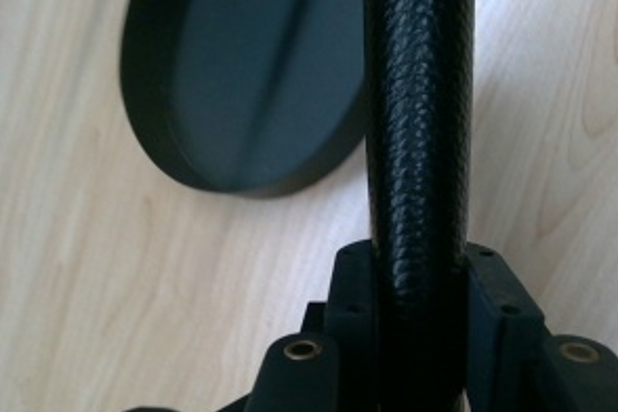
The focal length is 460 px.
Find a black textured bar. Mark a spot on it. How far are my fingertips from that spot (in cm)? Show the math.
Where the fingertips would meet: at (409, 282), depth ≈ 11.4 cm
Black textured bar: at (417, 45), depth ≈ 8.4 cm
Forward = object depth − fingertip depth = 8.4 − 11.4 = -3.0 cm
Right of the fingertips ≈ -0.1 cm
Down from the fingertips ≈ -4.6 cm
Distance = √(forward² + right² + down²) = √((-3.0)² + (-0.1)² + (-4.6)²) = 5.5 cm
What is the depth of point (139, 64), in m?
0.258
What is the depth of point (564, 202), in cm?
19.5
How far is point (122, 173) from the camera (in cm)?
29.3
